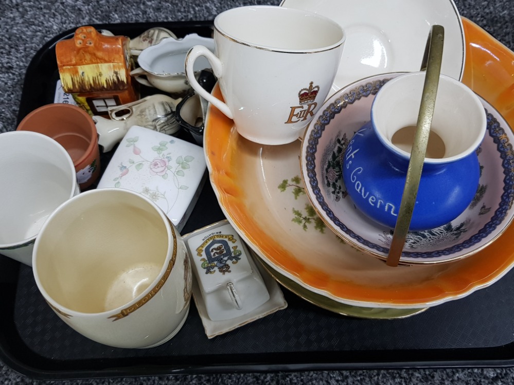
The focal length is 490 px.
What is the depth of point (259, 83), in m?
0.266
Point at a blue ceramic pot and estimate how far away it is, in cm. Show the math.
Location: (392, 162)
Endpoints: (372, 219), (463, 85)
Span in pixels = √((463 − 372)² + (219 − 85)²) = 162 px
Real span ≈ 8.7 cm
Distance from the camera = focal length × real span ÷ span in pixels = 490 × 8.7 ÷ 162 = 26.3 cm
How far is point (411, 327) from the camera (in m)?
0.318
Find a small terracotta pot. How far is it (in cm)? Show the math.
Location: (69, 136)
Endpoints: (42, 107), (99, 175)
Span in pixels = √((99 − 42)² + (175 − 107)²) = 89 px
Real span ≈ 6.3 cm
Distance from the camera = focal length × real span ÷ span in pixels = 490 × 6.3 ÷ 89 = 34.7 cm
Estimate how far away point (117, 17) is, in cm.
48.8
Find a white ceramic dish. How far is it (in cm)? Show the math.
Location: (210, 297)
Endpoints: (199, 228), (250, 321)
Span in pixels = √((250 − 199)² + (321 − 228)²) = 106 px
Real span ≈ 6.7 cm
Distance from the camera = focal length × real span ÷ span in pixels = 490 × 6.7 ÷ 106 = 31.0 cm
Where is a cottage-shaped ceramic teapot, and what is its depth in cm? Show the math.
Location: (95, 70)
Endpoints: (74, 34), (118, 104)
Span in pixels = √((118 − 74)² + (104 − 34)²) = 83 px
Real span ≈ 5.9 cm
Distance from the camera = focal length × real span ÷ span in pixels = 490 × 5.9 ÷ 83 = 34.8 cm
